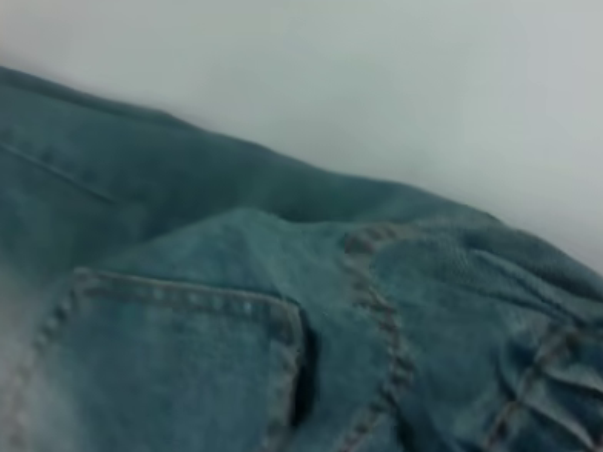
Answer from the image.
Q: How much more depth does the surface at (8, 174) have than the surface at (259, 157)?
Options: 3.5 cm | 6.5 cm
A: 6.5 cm
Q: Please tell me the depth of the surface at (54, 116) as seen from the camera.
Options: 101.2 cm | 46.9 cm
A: 46.9 cm
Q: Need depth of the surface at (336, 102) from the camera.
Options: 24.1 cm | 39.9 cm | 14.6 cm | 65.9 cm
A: 39.9 cm
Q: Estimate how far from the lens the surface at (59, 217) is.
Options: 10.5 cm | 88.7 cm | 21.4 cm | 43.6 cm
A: 43.6 cm
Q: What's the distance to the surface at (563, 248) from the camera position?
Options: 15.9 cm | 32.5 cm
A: 32.5 cm
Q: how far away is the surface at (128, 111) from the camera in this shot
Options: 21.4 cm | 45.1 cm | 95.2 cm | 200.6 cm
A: 45.1 cm
